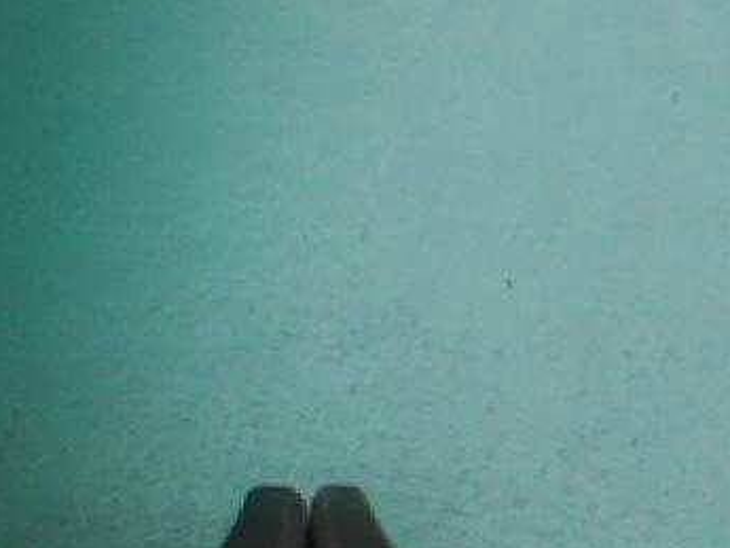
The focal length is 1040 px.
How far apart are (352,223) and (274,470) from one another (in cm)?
8.8

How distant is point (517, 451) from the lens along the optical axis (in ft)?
1.090

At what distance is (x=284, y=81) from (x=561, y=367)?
0.138 metres

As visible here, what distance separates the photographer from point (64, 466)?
0.329 meters

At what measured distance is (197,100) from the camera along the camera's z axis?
0.369 metres

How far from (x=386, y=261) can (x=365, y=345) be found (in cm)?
3.0

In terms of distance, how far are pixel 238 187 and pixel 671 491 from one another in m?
0.171

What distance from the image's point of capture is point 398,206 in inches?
14.10

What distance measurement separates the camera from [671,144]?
0.366m

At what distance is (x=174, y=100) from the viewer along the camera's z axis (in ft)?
1.211

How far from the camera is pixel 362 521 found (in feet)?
0.357

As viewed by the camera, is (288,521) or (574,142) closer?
(288,521)

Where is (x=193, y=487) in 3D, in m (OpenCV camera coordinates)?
(-0.054, 0.068, 0.327)

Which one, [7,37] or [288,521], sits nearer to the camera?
[288,521]

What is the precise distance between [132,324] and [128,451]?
42mm

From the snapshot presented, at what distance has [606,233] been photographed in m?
0.356

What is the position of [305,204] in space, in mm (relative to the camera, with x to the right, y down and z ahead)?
(-20, -24, 358)

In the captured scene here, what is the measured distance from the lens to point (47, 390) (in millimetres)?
337

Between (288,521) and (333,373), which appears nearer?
(288,521)

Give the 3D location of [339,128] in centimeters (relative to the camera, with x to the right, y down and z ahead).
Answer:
(-0.9, -5.1, 36.7)
